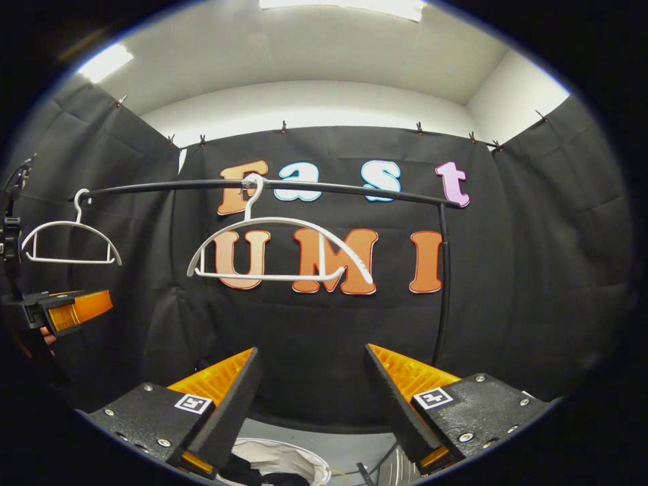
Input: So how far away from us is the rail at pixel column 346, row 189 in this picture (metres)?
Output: 0.411 metres.
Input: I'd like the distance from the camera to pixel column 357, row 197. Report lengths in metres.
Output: 0.995 metres.
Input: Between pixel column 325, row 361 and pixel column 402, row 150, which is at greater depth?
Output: Pixel column 402, row 150.
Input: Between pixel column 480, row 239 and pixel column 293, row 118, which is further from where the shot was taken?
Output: Pixel column 293, row 118.
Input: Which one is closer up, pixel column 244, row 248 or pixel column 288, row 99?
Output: Pixel column 244, row 248.
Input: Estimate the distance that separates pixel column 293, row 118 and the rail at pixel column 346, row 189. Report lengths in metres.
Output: 1.348 metres.
